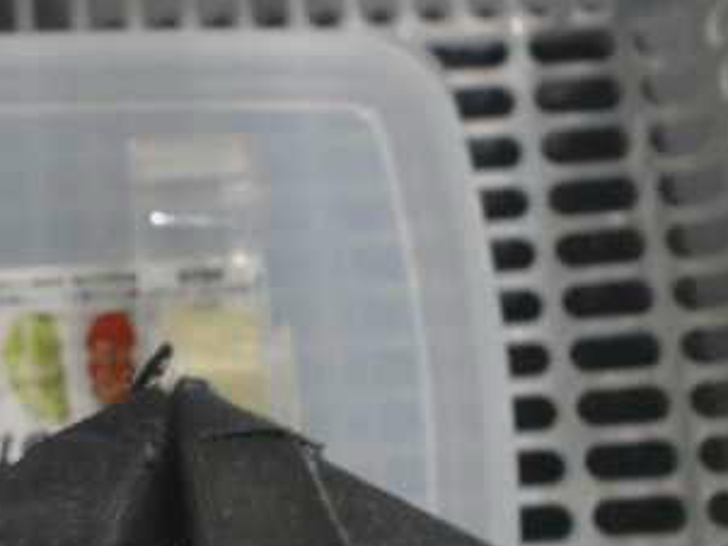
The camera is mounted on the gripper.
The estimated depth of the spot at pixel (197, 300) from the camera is 12.7 inches.
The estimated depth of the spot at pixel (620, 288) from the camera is 16.1 inches.
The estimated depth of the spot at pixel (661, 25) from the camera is 16.1 inches.
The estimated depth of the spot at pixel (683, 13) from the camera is 15.8 inches.
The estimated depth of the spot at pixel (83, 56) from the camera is 13.3 inches.
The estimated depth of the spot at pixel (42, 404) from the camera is 12.1 inches.
